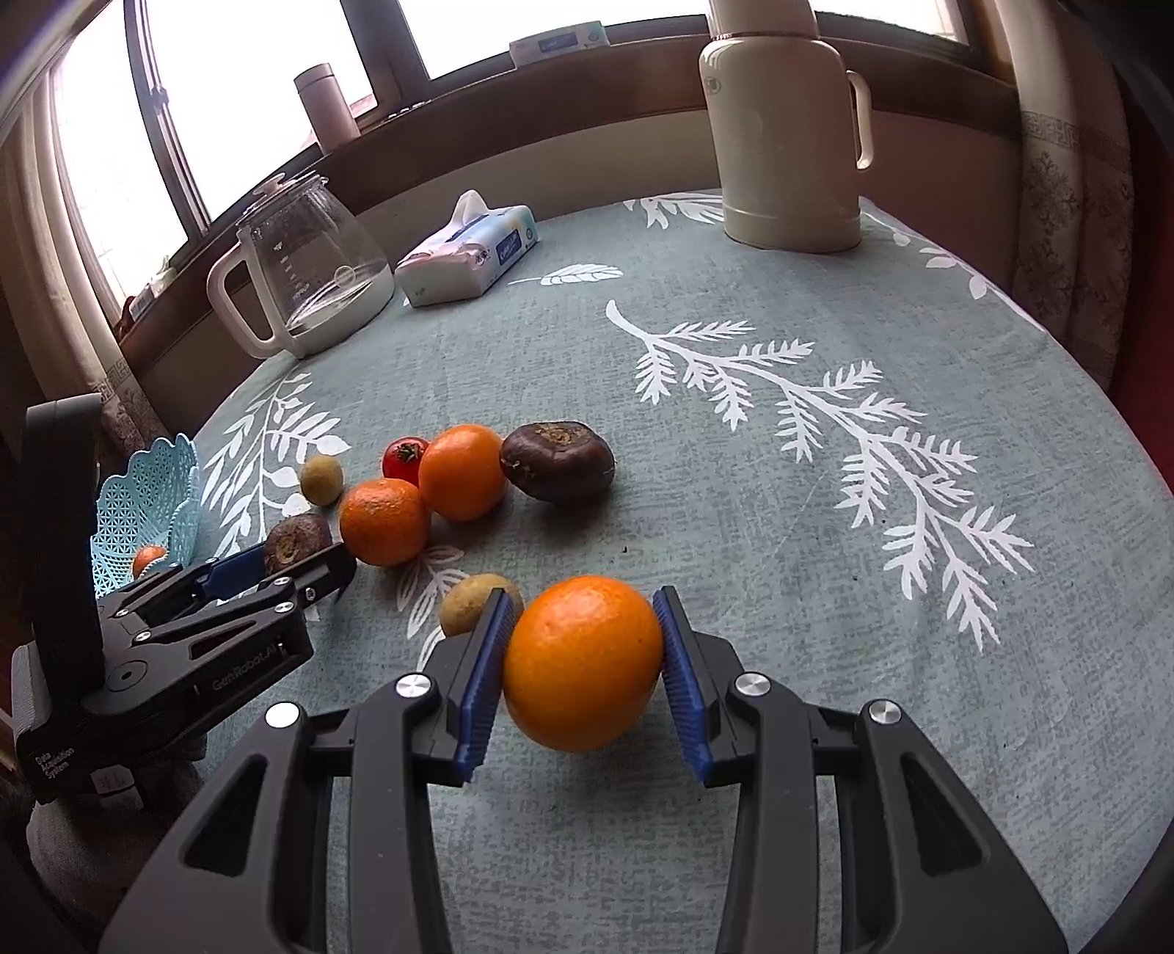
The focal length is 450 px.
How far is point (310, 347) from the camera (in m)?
0.417
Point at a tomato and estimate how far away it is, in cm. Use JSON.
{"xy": [401, 459], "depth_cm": 19.2}
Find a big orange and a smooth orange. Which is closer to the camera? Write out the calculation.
Big orange: pixel (585, 650), depth ≈ 9.2 cm
Smooth orange: pixel (462, 481), depth ≈ 17.4 cm
Compare the depths: 9.2 < 17.4
Answer: big orange
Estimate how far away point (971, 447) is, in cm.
13.9
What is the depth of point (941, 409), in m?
0.157
